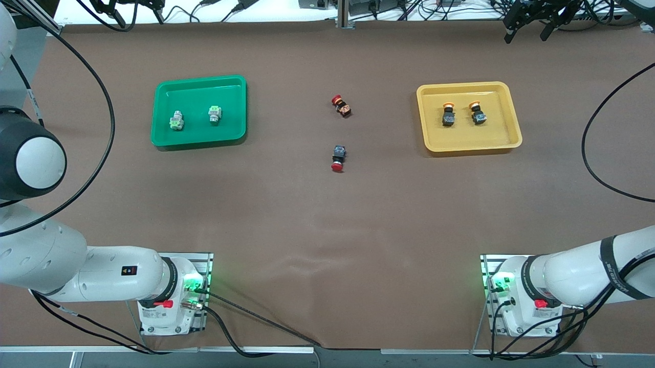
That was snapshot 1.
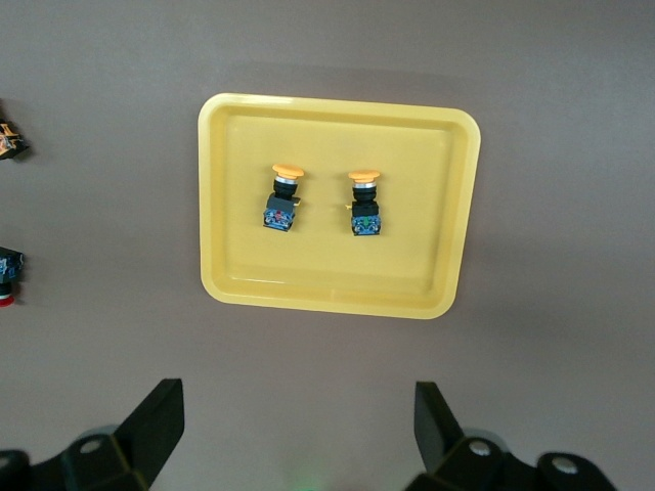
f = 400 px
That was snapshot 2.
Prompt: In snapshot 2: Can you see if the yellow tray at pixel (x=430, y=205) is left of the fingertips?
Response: No

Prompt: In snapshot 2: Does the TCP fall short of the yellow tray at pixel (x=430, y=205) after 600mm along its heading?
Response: No

